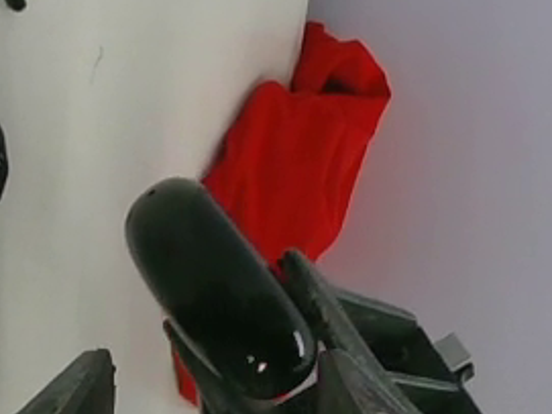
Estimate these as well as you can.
Q: Give the depth of the spot at (343, 257) relative to the camera. A rough figure will do. Write numbers in words.
A: Seventy-eight centimetres.
Q: Compute the depth of the spot at (296, 109) in camera coordinates. A rough figure will do. Write numbers in words.
A: Fifty-seven centimetres.
Q: Nearer to camera: the spot at (227, 5), or the spot at (538, 13)?
A: The spot at (227, 5).
Q: does the camera sit more than 8 centimetres from the spot at (261, 368)
A: Yes.
Q: how far is it the spot at (296, 109) to the spot at (375, 272)
A rough figure will do. Write numbers in words.
A: Twenty-six centimetres.
Q: 40 centimetres — is the spot at (375, 272) closer than that to the camera?
A: No.
Q: Measure the straight-line distance from the spot at (227, 5) to the spot at (261, 368). A rough figure will do. Write numbers in words.
A: Thirty-eight centimetres.
